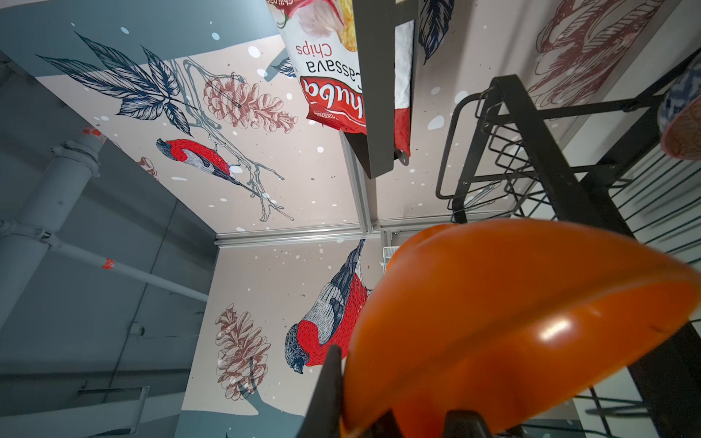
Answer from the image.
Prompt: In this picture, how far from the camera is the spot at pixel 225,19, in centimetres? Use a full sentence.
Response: Looking through the camera, the spot at pixel 225,19 is about 35.2 centimetres away.

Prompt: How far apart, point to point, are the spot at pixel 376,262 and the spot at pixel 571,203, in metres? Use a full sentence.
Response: The real-world distance between the spot at pixel 376,262 and the spot at pixel 571,203 is approximately 0.633 metres.

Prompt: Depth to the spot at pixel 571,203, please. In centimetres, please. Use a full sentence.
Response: Looking through the camera, the spot at pixel 571,203 is about 15.0 centimetres away.

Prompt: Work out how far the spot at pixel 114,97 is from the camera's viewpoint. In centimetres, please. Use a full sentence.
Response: Measured from the camera, the spot at pixel 114,97 is 45.6 centimetres away.

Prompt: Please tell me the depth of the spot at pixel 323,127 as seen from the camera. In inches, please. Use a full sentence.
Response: The distance between the lens and the spot at pixel 323,127 is 19.9 inches.

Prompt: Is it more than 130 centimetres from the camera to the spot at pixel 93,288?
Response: Yes.

